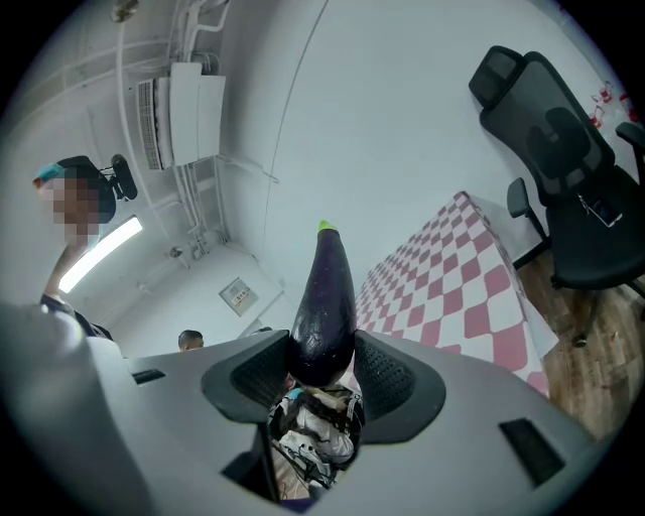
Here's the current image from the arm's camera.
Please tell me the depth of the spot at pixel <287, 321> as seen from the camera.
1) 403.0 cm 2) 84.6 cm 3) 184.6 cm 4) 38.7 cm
3
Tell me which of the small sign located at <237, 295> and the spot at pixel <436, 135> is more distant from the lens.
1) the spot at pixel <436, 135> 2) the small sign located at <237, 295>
2
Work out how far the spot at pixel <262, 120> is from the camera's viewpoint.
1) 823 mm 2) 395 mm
1
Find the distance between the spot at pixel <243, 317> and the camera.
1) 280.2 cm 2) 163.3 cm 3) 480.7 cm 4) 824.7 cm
2
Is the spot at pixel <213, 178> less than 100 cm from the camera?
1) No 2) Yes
1
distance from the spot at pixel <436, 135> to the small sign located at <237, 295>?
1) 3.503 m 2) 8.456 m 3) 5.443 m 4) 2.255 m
4
